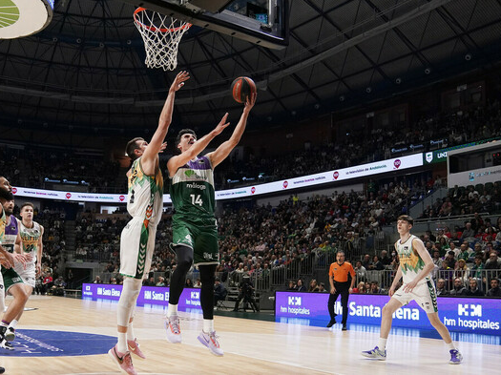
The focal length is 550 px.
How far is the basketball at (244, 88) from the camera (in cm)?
598.8
